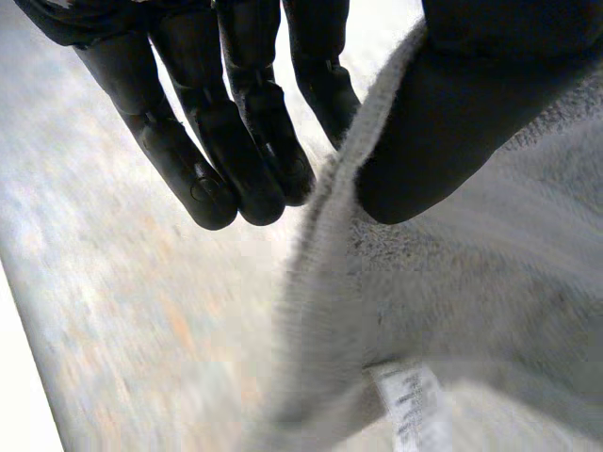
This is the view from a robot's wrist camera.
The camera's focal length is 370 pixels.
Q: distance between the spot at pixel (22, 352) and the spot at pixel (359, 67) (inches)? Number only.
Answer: 28.0
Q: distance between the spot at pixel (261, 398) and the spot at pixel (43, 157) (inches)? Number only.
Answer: 25.3
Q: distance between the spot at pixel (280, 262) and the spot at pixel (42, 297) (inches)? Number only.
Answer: 16.3
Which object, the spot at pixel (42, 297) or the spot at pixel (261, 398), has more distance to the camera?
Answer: spot at pixel (42, 297)
